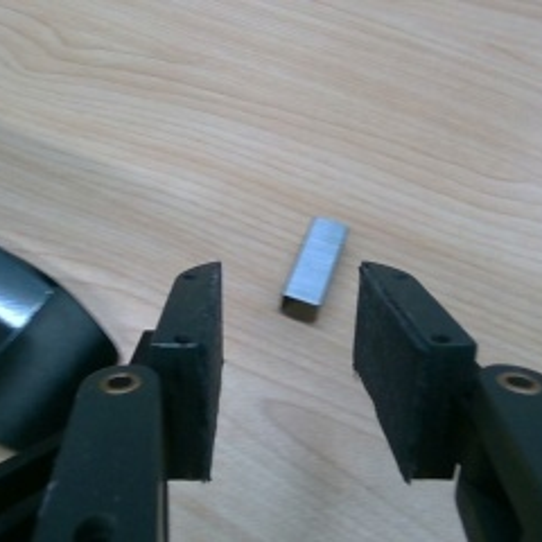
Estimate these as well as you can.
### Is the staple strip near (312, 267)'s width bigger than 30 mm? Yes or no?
no

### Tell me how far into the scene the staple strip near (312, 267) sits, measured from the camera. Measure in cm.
16.0

